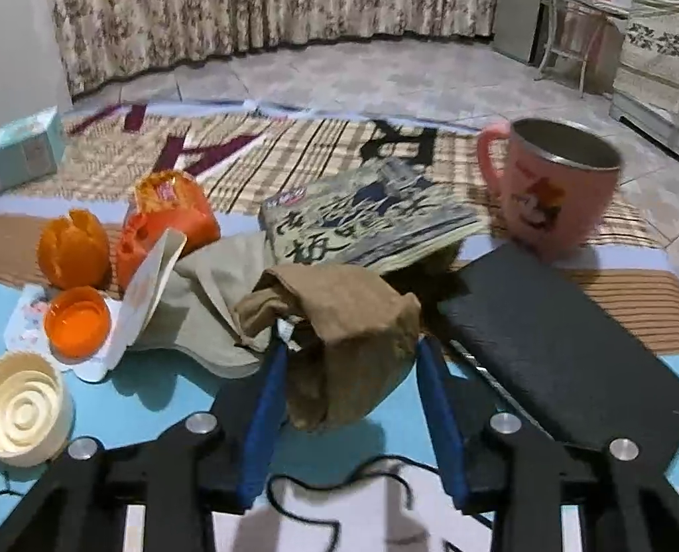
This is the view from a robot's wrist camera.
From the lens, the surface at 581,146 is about 23.0 centimeters away.
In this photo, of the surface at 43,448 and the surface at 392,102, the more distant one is the surface at 392,102.
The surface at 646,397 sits 14.8 centimeters from the camera.
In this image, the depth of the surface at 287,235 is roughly 21.4 centimeters.
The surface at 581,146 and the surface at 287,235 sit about 20.1 centimeters from each other.
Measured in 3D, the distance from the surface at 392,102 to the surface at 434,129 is 135.4 centimeters.
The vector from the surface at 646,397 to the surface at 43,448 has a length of 27.3 centimeters.
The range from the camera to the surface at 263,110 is 38.0 centimeters.
